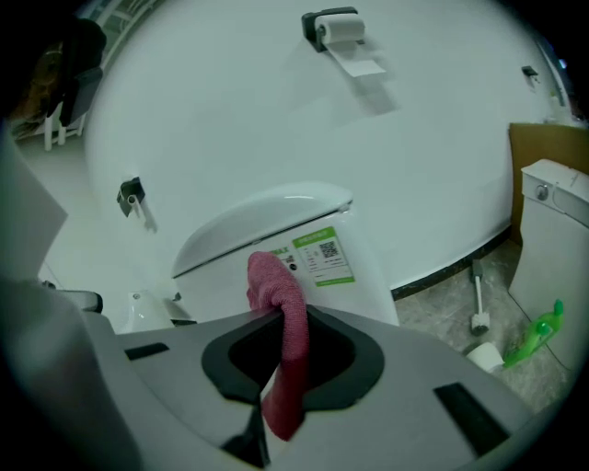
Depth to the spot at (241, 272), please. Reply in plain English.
Around 19.2 centimeters.
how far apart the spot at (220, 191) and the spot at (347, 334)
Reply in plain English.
~53.7 centimeters
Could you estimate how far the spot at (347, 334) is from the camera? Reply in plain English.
The camera is 6.1 centimeters from the spot at (347, 334).
